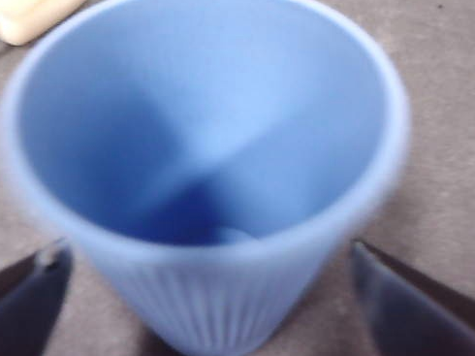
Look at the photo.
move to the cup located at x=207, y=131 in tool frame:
Left by 1 millimeter / up by 29 millimeters / forward by 27 millimeters
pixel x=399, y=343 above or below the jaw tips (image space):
Below
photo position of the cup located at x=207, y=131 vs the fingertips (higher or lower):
Higher
